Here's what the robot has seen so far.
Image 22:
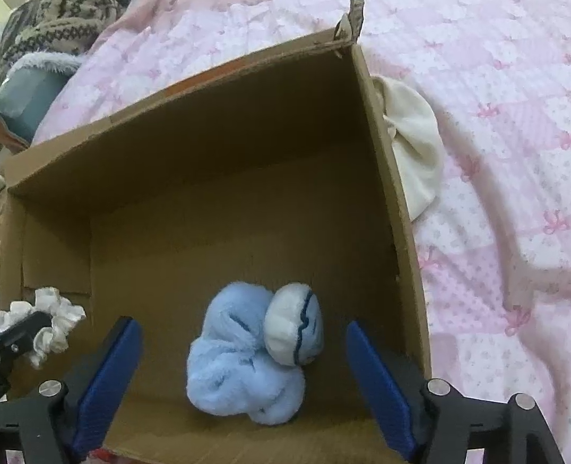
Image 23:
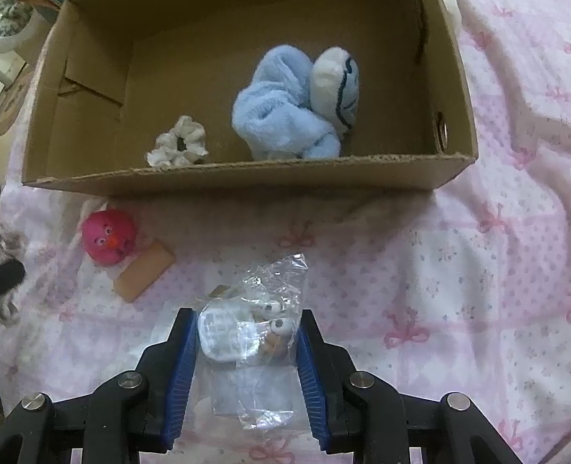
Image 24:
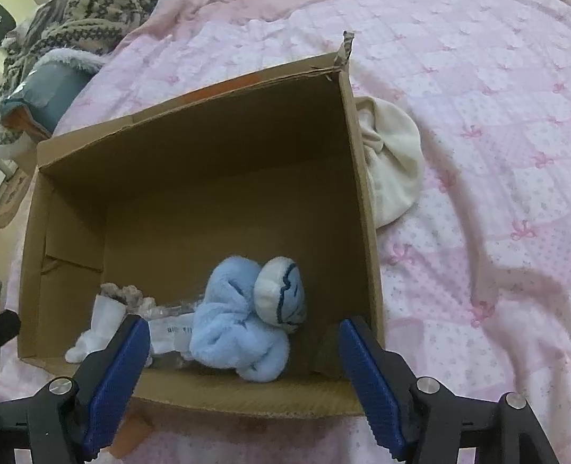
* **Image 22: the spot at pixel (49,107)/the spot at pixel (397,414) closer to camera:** spot at pixel (397,414)
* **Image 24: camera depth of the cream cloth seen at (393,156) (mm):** 290
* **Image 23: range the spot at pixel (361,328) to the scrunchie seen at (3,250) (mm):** 248
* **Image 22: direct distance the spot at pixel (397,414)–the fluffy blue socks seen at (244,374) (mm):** 103
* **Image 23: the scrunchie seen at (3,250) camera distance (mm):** 171
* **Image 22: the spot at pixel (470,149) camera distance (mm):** 243
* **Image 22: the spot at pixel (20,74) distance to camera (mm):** 421
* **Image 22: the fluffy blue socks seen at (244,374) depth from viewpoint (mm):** 158
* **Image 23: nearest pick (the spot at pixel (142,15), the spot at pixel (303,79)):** spot at pixel (303,79)
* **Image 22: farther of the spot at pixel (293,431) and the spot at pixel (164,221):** spot at pixel (164,221)
